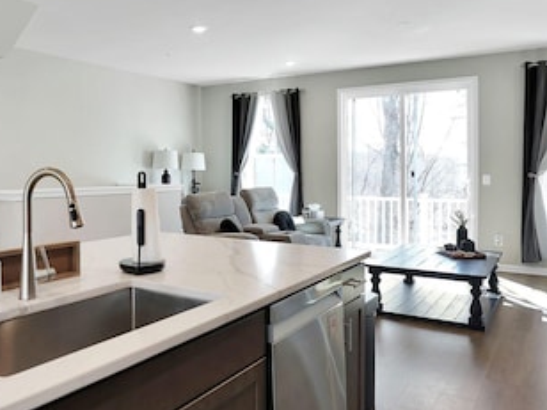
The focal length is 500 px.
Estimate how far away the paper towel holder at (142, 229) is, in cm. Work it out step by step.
Edge pixels: (147, 174), (127, 274)
Physical size ≈ 37.8 cm
Size in pixels = √((147 - 127)² + (274 - 174)²) = 102 px
Distance = focal length × physical size / size in pixels = 500 × 37.8 / 102 = 185.3 cm
